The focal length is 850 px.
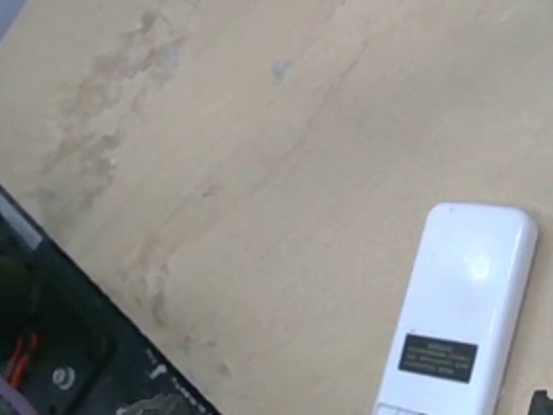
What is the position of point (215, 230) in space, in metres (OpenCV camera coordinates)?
(-0.035, 0.014, 0.510)

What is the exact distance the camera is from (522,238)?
0.363 m

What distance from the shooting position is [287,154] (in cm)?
49.6

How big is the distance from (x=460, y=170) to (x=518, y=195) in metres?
0.037

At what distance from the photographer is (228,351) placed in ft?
1.533

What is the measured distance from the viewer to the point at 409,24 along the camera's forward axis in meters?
0.475

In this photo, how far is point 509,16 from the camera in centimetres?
43.3

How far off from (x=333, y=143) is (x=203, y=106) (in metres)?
0.119

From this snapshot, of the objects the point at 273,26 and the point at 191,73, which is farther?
the point at 191,73

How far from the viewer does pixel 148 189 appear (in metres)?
0.563

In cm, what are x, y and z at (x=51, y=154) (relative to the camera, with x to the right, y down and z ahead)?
(-16.4, -3.8, 65.1)

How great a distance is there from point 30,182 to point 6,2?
22.3cm

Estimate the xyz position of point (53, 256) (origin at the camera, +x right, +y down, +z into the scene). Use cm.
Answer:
(-15.0, 3.4, 59.6)

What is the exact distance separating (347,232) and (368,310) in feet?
0.155

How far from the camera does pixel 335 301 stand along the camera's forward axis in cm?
43.4

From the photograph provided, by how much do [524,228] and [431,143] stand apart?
8.7 cm

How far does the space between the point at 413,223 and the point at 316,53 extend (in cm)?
14.3

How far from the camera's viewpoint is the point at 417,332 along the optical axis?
0.375m

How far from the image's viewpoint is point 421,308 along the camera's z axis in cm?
37.8
